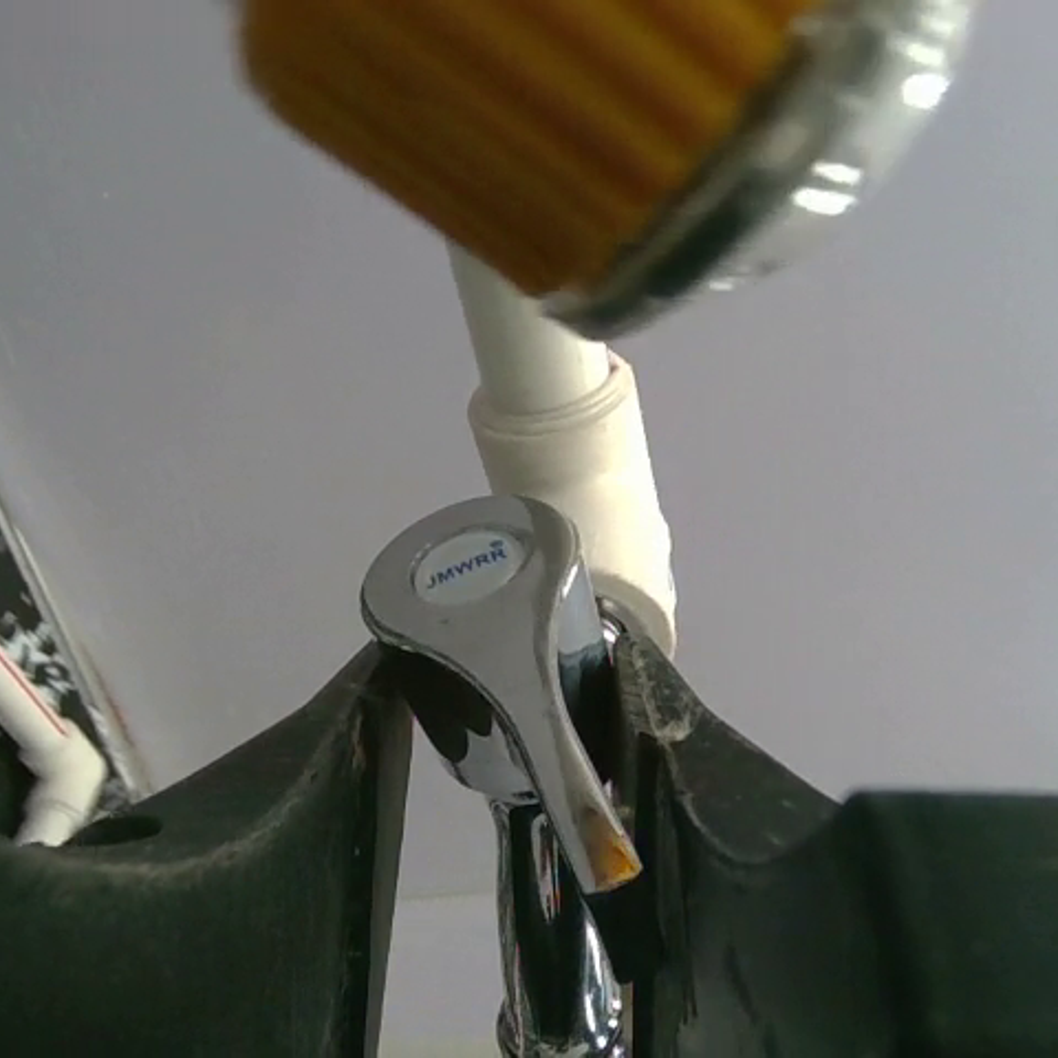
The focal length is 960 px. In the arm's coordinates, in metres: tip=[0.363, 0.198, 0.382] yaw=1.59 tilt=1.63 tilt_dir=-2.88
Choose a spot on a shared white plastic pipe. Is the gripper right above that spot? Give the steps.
Shared white plastic pipe: pixel (556, 417)
Spot straight below the gripper: left of the picture
Offset right in the picture ≈ -0.015 m, ignoring height (the point only appears right of the landing spot because of the viewpoint)
Offset up in the picture ≈ 0.044 m
Picture right, in the arm's axes = (cos(yaw), sin(yaw)) = (cos(1.59), sin(1.59)) = (-0.019, 1.000)
Picture up, in the arm's axes = (-sin(yaw), cos(yaw)) = (-1.000, -0.019)
Move = offset right × picture right + offset up × picture up = -0.015 × (-0.019, 1.000) + 0.044 × (-1.000, -0.019) = (-0.044, -0.016) m
New position = tip + move = (0.363, 0.198) + (-0.044, -0.016) = (0.319, 0.182) m
Distance to move = √((-0.044)² + (-0.016)²) = 0.047 m
Lined up (within 0.02 m)? 0.047 ≥ 0.02, so no
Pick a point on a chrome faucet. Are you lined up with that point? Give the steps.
Chrome faucet: pixel (479, 600)
Spot straight below the gripper: left of the picture
Offset right in the picture ≈ -0.026 m, ignoring height (the point only appears right of the landing spot because of the viewpoint)
Offset up in the picture ≈ -0.019 m
Picture right, in the arm's axes = (cos(yaw), sin(yaw)) = (cos(1.59), sin(1.59)) = (-0.019, 1.000)
Picture up, in the arm's axes = (-sin(yaw), cos(yaw)) = (-1.000, -0.019)
Move = offset right × picture right + offset up × picture up = -0.026 × (-0.019, 1.000) + (-0.019) × (-1.000, -0.019) = (0.019, -0.026) m
New position = tip + move = (0.363, 0.198) + (0.019, -0.026) = (0.382, 0.172) m
Distance to move = √(0.019² + (-0.026)²) = 0.032 m
Lined up (within 0.02 m)? 0.032 ≥ 0.02, so no
